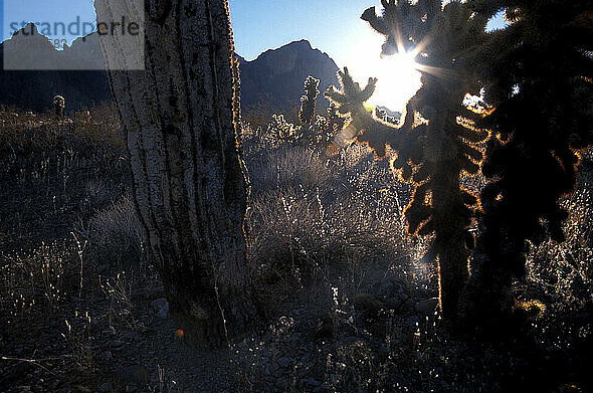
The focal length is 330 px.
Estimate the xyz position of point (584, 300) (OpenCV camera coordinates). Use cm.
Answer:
(218, 78, 252)

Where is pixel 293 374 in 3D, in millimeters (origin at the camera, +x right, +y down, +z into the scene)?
(-16, 1122, 2087)

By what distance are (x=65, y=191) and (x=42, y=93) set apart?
43.8m

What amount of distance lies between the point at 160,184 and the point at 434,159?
1.71 metres

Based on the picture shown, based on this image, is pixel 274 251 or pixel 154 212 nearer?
pixel 154 212

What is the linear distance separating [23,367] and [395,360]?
7.95 feet

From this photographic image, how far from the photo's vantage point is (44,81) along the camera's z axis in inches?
1621

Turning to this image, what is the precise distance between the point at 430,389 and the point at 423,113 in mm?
1682

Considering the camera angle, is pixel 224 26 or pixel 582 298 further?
pixel 582 298

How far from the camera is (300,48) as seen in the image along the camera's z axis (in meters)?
59.9

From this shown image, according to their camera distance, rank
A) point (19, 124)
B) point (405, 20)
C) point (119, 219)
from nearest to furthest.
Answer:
point (405, 20) < point (119, 219) < point (19, 124)

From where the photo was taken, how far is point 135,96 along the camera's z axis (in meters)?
1.84

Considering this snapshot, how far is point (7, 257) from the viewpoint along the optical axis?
407cm

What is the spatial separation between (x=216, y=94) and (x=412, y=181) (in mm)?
1494

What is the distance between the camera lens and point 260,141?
1082 cm

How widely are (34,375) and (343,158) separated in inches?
296

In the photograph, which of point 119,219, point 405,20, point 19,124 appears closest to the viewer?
point 405,20

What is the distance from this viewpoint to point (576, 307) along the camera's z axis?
2.47 m

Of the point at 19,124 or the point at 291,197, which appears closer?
the point at 291,197

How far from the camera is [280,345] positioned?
2342 millimetres

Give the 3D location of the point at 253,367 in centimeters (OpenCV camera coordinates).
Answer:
(-26, 106, 205)

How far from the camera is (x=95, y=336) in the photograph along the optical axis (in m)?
2.57

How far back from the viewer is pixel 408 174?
8.10 feet
